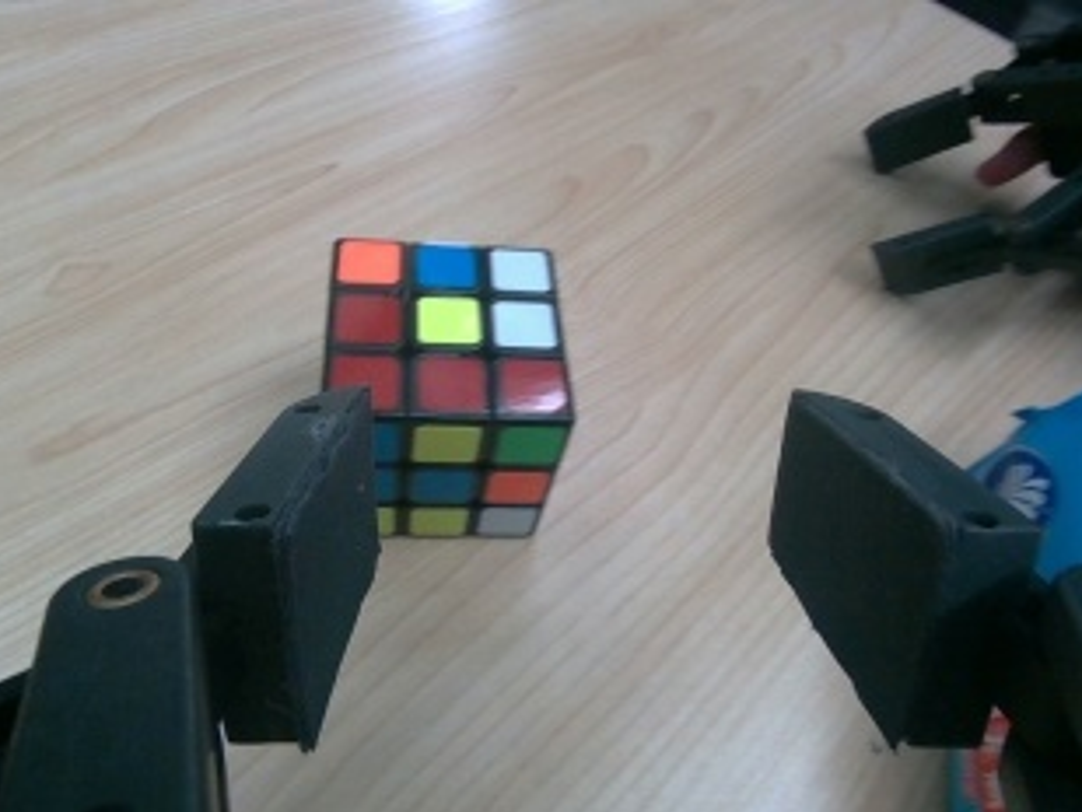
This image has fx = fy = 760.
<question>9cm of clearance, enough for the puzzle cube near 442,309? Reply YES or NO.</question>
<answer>YES</answer>
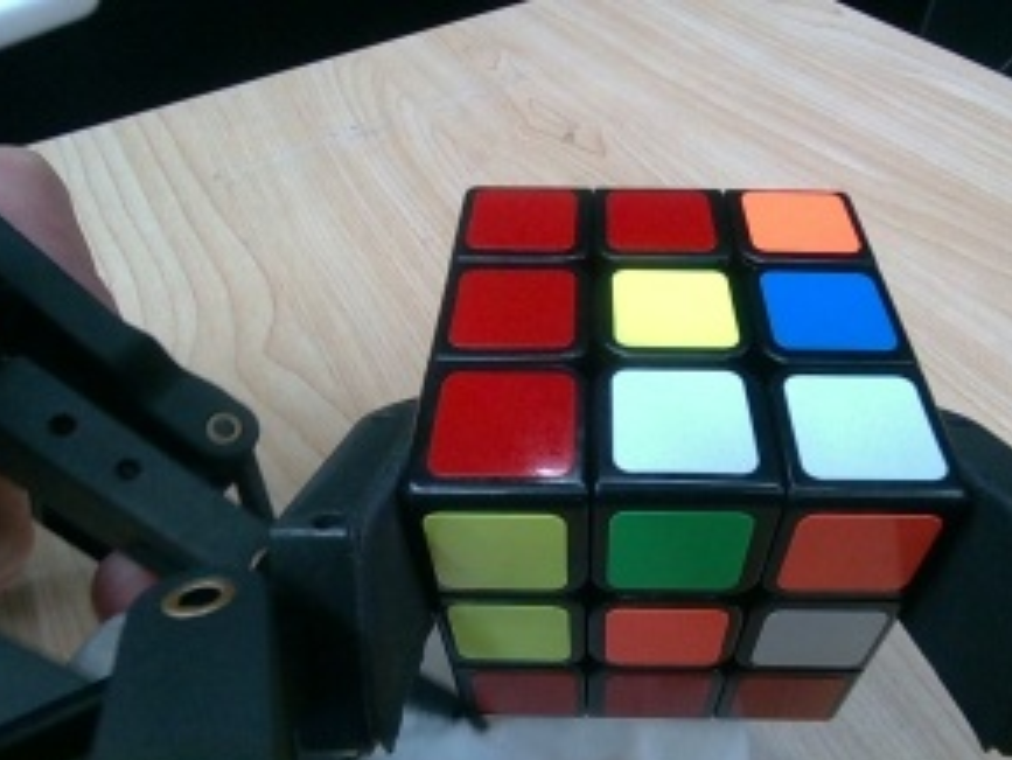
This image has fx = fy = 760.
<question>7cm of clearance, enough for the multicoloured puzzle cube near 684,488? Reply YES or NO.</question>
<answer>YES</answer>
